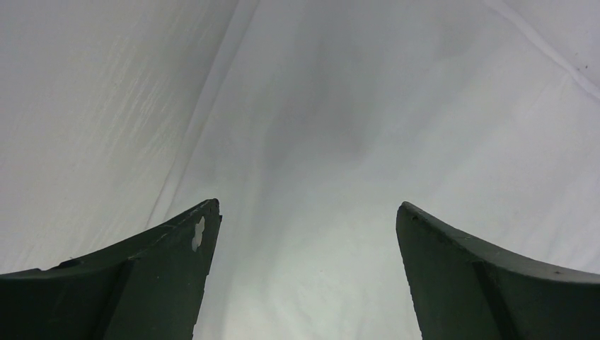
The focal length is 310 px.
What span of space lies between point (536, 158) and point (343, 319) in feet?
0.570

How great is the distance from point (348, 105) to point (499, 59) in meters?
0.087

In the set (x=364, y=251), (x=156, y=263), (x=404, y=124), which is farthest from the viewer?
(x=364, y=251)

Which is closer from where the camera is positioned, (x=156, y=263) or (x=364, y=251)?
(x=156, y=263)

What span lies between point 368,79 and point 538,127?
11.3cm

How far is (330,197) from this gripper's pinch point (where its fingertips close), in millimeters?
42

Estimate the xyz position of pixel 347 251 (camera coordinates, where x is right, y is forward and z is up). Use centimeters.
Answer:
(2.8, 20.5, -5.4)

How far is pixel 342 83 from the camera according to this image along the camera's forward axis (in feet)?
0.535

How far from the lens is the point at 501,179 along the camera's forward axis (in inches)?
7.76

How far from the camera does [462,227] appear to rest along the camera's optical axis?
209 mm

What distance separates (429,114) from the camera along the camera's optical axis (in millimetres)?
175

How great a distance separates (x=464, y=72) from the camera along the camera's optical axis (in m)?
0.168

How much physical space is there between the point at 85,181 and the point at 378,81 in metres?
0.170

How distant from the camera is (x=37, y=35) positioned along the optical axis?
140 mm

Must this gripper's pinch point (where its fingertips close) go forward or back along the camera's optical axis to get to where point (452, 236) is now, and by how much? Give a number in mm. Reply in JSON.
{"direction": "back", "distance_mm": 51}

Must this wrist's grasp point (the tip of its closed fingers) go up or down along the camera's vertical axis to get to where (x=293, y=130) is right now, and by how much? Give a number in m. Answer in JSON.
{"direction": "up", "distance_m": 0.041}

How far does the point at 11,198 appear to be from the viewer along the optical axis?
167 mm

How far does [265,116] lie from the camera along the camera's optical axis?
16.5 cm

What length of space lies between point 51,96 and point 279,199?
0.128 m

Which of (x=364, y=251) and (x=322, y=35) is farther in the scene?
(x=364, y=251)

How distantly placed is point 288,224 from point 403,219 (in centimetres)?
7.8

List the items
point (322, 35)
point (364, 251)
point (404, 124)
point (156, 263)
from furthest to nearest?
point (364, 251), point (404, 124), point (322, 35), point (156, 263)

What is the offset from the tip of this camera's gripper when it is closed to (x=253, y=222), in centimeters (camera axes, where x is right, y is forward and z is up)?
(-3.2, 4.0, -1.3)

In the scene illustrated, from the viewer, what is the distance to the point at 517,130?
18.5 centimetres

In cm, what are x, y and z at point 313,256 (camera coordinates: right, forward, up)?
(0.5, 20.4, -5.7)

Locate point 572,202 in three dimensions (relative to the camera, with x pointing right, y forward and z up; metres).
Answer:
(0.187, 0.211, -0.023)

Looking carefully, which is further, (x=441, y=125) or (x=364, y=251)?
(x=364, y=251)
